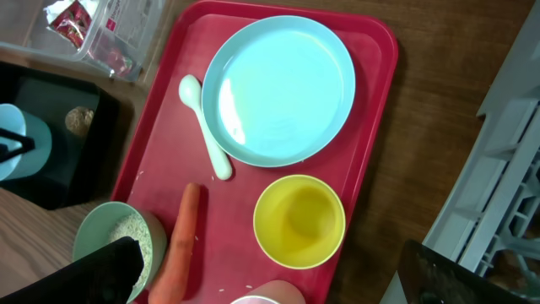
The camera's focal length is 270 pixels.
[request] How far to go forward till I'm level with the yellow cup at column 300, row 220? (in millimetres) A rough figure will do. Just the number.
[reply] 163
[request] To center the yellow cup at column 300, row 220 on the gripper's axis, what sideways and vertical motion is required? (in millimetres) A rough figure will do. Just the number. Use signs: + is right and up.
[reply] (35, -117)
